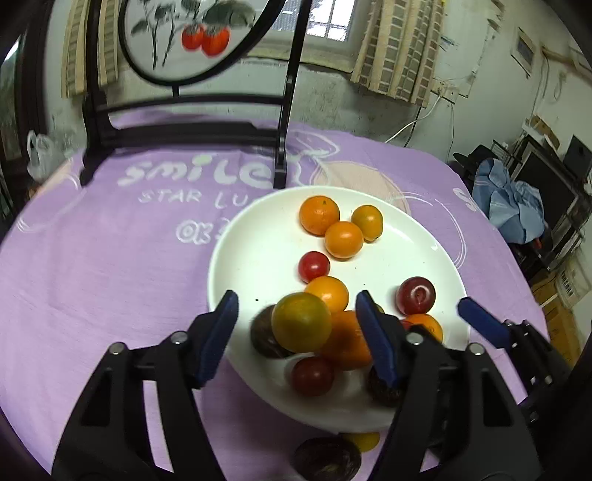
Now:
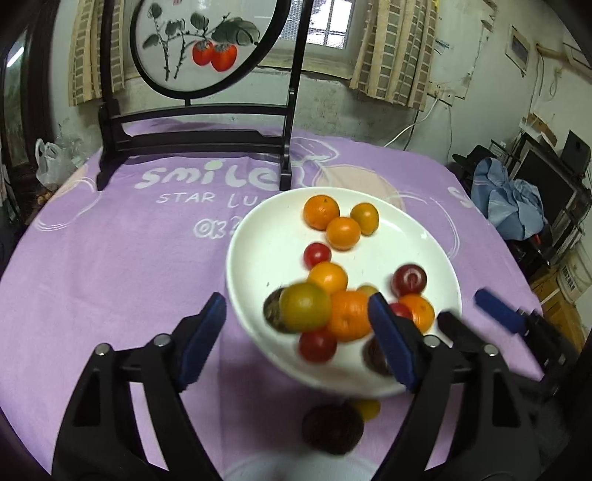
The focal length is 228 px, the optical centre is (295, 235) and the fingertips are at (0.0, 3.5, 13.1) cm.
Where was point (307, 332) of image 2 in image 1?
[301, 360]
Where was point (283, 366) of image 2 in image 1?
[271, 400]
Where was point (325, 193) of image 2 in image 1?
[323, 194]
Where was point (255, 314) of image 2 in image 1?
[240, 337]
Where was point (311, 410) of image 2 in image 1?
[304, 442]
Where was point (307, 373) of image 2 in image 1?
[299, 407]
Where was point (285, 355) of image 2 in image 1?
[274, 387]
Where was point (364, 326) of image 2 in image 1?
[365, 353]
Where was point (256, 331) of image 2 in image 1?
[241, 359]
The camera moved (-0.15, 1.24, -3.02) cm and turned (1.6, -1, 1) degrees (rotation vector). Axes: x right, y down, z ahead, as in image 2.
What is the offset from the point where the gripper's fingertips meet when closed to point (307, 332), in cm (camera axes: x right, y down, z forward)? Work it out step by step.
In image 1: (301, 360)
Lens distortion: too large to triangulate
Estimated depth ≈ 15.5 cm
Right of the camera ≈ 0.9 cm
Down from the camera ≈ 7.1 cm
Offset = (right, down, depth) - fingertips = (0.9, 7.1, 15.5) - (0.0, 3.5, 13.1) = (0.9, 3.6, 2.4) cm
Between the fingers? no
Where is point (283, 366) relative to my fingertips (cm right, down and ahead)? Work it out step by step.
In image 1: (271, 400)
Lens distortion: too large to triangulate
Estimated depth ≈ 13.7 cm
Right of the camera ≈ -0.8 cm
Down from the camera ≈ 9.0 cm
Offset = (right, down, depth) - fingertips = (-0.8, 9.0, 13.7) - (0.0, 3.5, 13.1) = (-0.8, 5.5, 0.6) cm
Between the fingers? no
